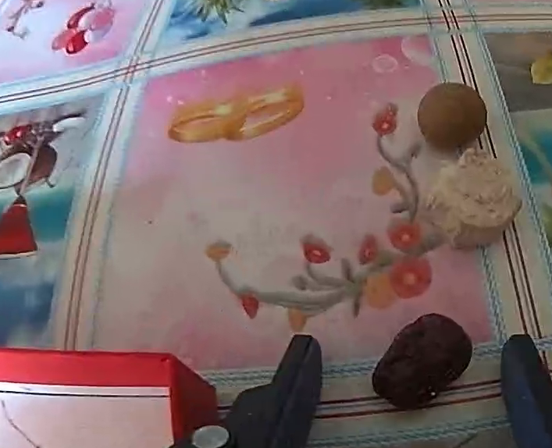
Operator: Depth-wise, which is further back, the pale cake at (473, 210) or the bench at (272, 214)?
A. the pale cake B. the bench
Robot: B. the bench
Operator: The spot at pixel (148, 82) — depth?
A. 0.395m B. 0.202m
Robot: B. 0.202m
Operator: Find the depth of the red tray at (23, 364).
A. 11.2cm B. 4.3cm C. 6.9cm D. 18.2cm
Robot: A. 11.2cm
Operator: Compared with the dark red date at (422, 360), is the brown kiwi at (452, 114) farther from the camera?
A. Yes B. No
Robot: A. Yes
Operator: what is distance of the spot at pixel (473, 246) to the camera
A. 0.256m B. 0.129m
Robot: B. 0.129m
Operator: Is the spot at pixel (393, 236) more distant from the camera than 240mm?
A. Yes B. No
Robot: B. No
